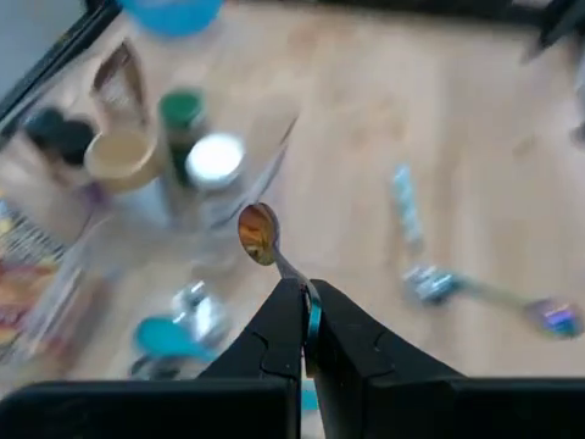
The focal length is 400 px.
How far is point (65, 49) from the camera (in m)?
0.58
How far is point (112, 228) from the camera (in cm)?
42.3
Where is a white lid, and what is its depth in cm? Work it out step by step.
Location: (216, 156)
Edge pixels: (185, 161), (241, 161)
Size in pixels = 241 − 185 = 56 px
Real size ≈ 4.6 cm
Depth = focal length × real size / size in pixels = 400 × 4.6 / 56 = 32.9 cm
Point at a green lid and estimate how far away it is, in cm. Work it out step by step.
Location: (180, 105)
Edge pixels: (160, 108), (202, 108)
Size in pixels = 202 − 160 = 42 px
Real size ≈ 3.9 cm
Depth = focal length × real size / size in pixels = 400 × 3.9 / 42 = 37.1 cm
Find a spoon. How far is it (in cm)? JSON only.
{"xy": [165, 339], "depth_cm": 34.3}
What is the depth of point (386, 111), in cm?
52.1
